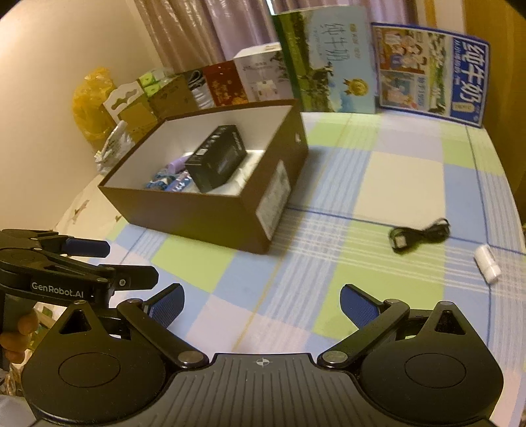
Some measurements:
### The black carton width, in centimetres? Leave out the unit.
8.8

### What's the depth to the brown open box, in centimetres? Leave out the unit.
31.7

